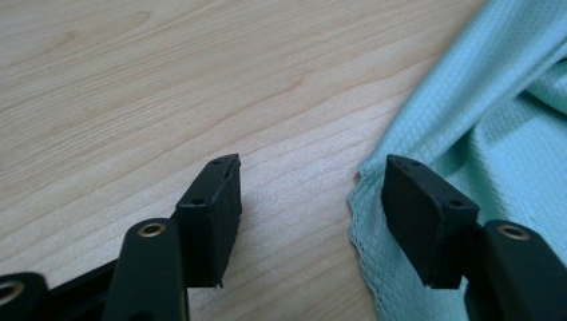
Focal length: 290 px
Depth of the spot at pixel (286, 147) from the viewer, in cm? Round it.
About 12 cm.
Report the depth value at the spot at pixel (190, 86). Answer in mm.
Roughly 141 mm.
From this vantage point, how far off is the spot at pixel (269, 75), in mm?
About 145 mm.
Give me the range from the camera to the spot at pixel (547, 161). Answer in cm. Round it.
The camera is 10 cm from the spot at pixel (547, 161).
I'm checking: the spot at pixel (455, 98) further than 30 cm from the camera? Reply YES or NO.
NO
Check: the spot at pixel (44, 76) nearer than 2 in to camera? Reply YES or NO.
NO
